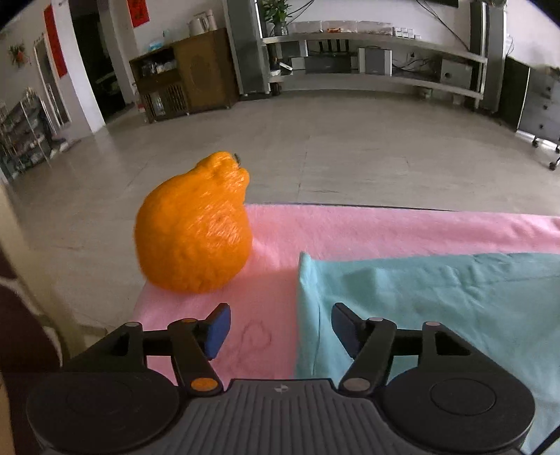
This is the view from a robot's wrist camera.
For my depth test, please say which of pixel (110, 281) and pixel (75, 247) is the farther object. pixel (75, 247)
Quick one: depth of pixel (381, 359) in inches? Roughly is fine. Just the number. 3
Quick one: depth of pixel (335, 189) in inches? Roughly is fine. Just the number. 34
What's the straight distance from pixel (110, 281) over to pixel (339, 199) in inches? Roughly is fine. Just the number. 32
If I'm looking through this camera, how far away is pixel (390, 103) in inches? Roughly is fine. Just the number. 57
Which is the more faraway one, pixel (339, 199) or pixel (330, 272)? pixel (339, 199)
